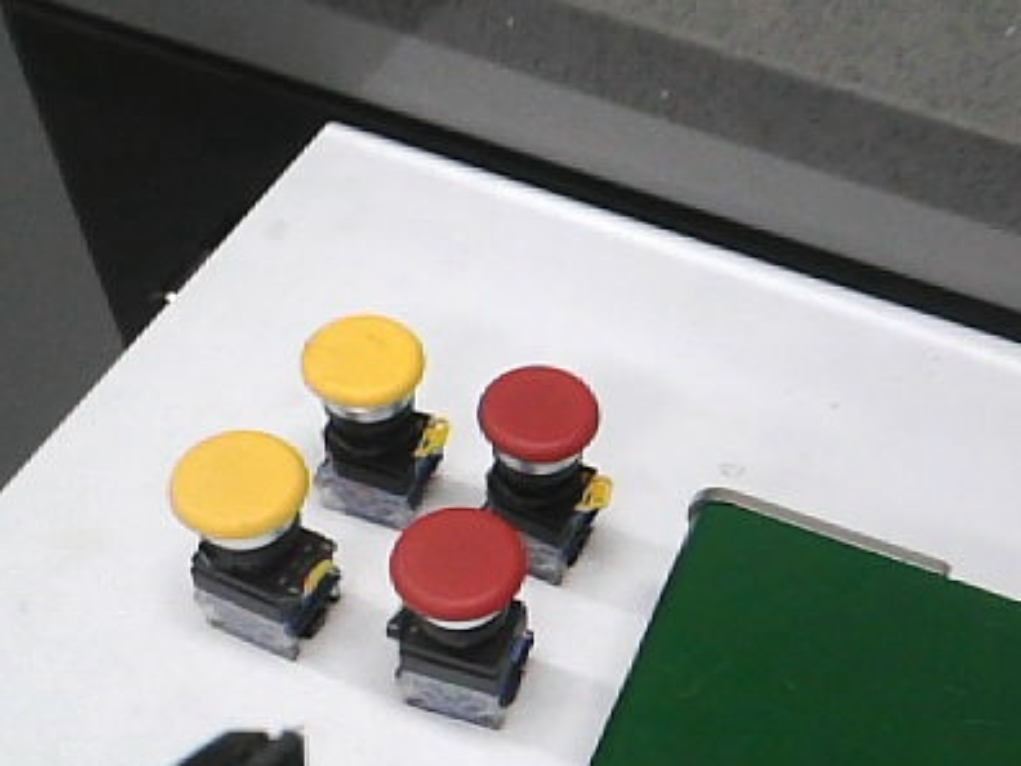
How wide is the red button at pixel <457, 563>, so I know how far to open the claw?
3.8cm

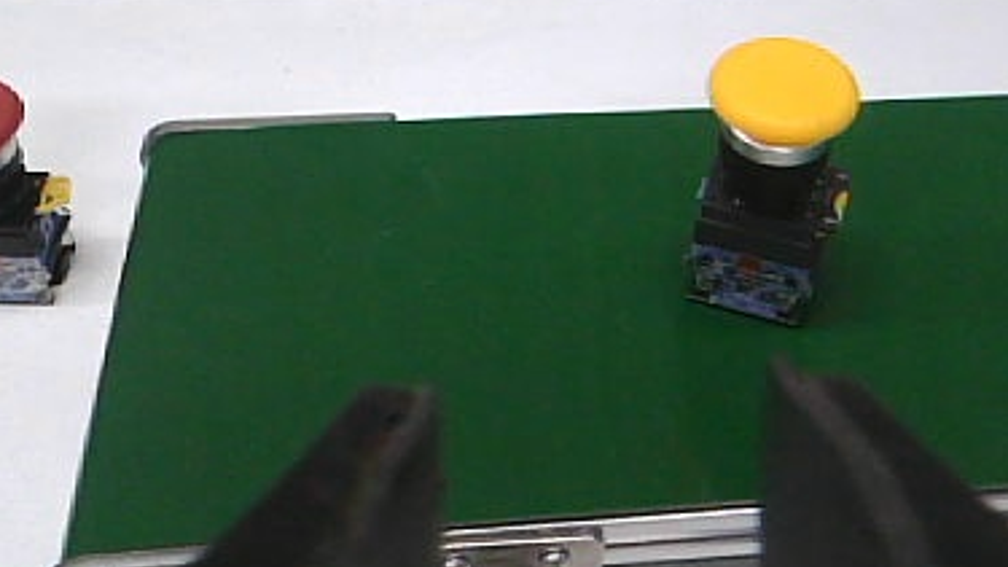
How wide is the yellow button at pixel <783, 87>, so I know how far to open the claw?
3.7cm

